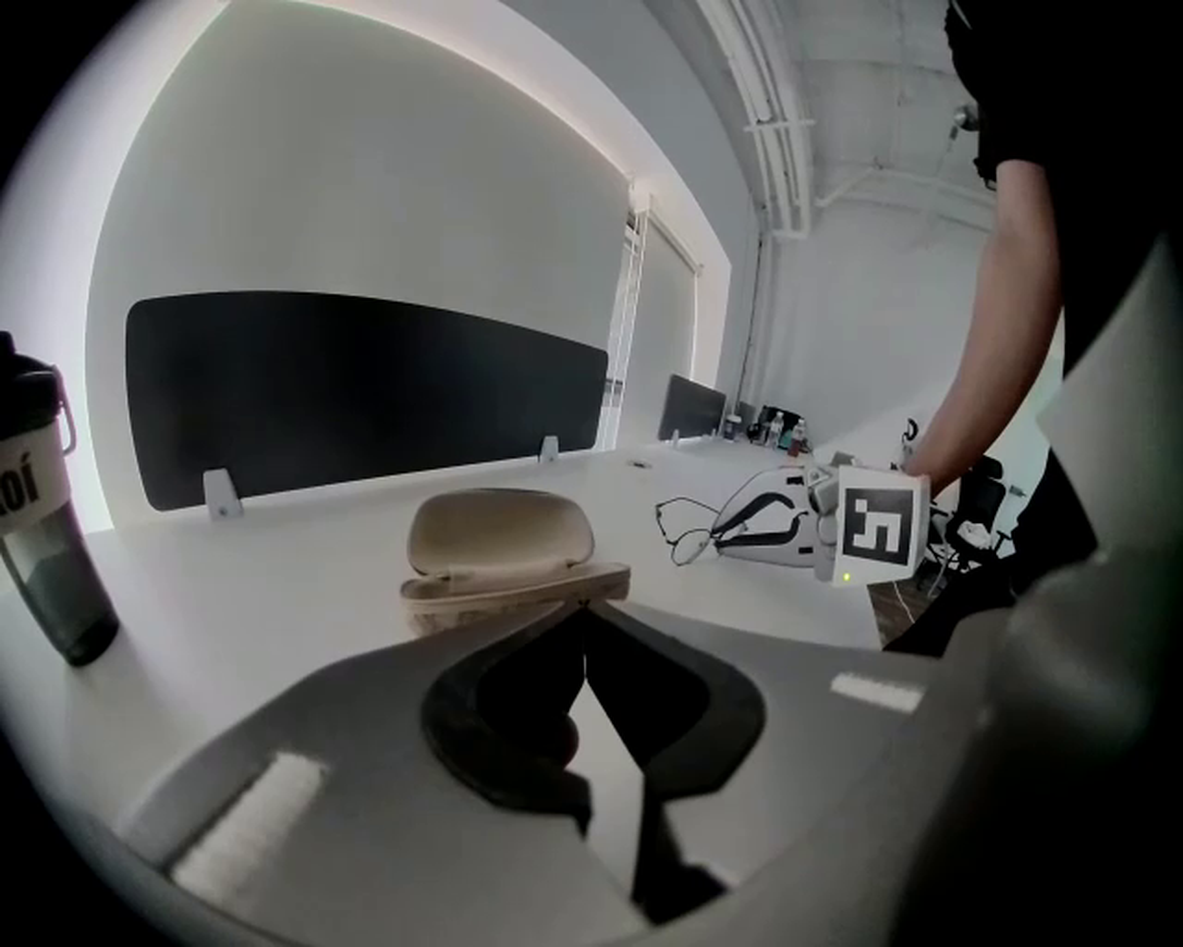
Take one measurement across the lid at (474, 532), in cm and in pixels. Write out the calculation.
Real size ≈ 16.1 cm
Endpoints: (411, 532), (592, 532)
Apparent size = 592 - 411 = 181 px
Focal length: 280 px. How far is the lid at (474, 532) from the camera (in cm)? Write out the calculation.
Distance from the camera = focal length · real size / apparent size = 280 · 16.1 / 181 = 24.9 cm
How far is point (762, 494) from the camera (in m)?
0.246
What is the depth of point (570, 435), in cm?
61.8
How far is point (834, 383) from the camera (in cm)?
225.4
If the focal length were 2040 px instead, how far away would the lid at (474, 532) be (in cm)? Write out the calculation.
Distance from the camera = focal length · real size / apparent size = 2040 · 16.1 / 181 = 181.5 cm
